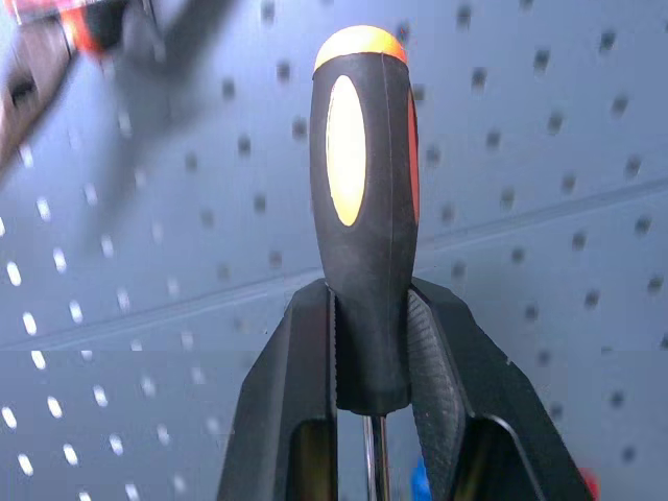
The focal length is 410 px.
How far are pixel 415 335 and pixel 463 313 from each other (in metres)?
0.011

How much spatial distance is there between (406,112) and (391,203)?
20mm

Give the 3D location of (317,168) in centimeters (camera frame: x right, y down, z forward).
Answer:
(-0.4, -1.8, 9.0)

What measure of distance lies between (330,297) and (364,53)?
48 mm

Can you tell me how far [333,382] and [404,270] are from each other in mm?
32

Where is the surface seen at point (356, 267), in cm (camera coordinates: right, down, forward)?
(0.5, 0.3, 8.4)

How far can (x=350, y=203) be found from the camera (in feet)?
0.275

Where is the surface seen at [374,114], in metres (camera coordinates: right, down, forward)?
(0.008, -0.027, 0.081)

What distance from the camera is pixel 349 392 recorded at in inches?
3.35

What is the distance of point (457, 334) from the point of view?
71mm

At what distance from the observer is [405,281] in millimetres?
86

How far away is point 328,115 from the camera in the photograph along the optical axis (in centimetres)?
8.6

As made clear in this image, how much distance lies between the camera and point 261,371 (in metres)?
0.068

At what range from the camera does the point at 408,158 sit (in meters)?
0.085

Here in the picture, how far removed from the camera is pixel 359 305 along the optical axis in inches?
3.32

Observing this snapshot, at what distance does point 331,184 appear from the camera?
0.284ft
